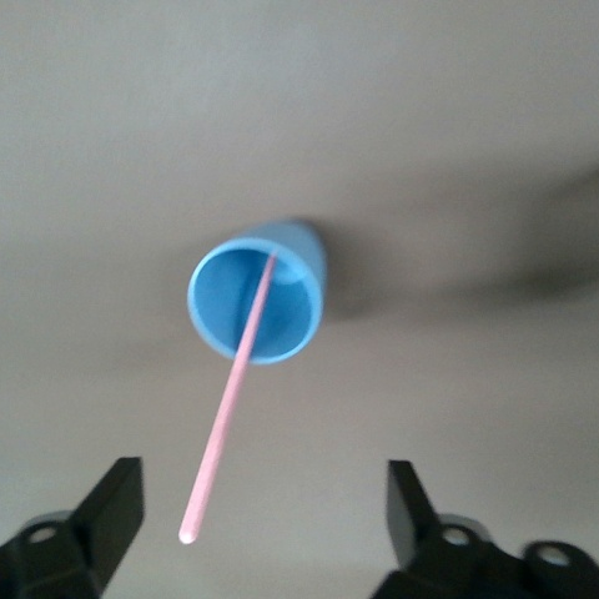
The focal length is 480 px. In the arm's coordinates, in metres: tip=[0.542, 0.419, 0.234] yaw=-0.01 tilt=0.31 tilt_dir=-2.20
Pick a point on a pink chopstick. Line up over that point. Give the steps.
Pink chopstick: at (205, 479)
Spot straight below the gripper: (318, 329)
Gap right in the picture ≈ -0.042 m
Gap up in the picture ≈ -0.041 m
Picture right, in the arm's axes = (cos(yaw), sin(yaw)) = (cos(-0.01), sin(-0.01)) = (1.000, -0.010)
Picture up, in the arm's axes = (-sin(yaw), cos(yaw)) = (0.010, 1.000)
Move = gap right × picture right + gap up × picture up = -0.042 × (1.000, -0.010) + (-0.041) × (0.010, 1.000) = (-0.042, -0.041) m
Target = tip + move = (0.542, 0.419) + (-0.042, -0.041) = (0.500, 0.378) m
Length of the move = √((-0.042)² + (-0.041)²) = 0.059 m
Already lined up (within 0.02 m)? 0.059 ≥ 0.02, so no
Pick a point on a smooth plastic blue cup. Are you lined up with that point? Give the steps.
Smooth plastic blue cup: at (225, 280)
Spot straight below the gripper: (318, 329)
Gap right in the picture ≈ -0.073 m
Gap up in the picture ≈ 0.008 m
Picture right, in the arm's axes = (cos(yaw), sin(yaw)) = (cos(-0.01), sin(-0.01)) = (1.000, -0.010)
Picture up, in the arm's axes = (-sin(yaw), cos(yaw)) = (0.010, 1.000)
Move = gap right × picture right + gap up × picture up = -0.073 × (1.000, -0.010) + 0.008 × (0.010, 1.000) = (-0.073, 0.009) m
Target = tip + move = (0.542, 0.419) + (-0.073, 0.009) = (0.469, 0.428) m
Length of the move = √((-0.073)² + 0.009²) = 0.074 m
Lined up (within 0.02 m)? 0.074 ≥ 0.02, so no
